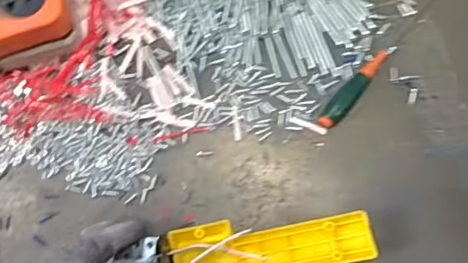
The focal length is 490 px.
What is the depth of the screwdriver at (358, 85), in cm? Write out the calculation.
Edge pixels: (384, 49), (322, 130)
Actual span across the line of sight ~ 8.1 cm
Apparent span = sqrt((384 - 322)**2 + (130 - 49)**2) = 102 px
Distance = focal length * actual span / apparent span = 490 * 8.1 / 102 = 38.9 cm
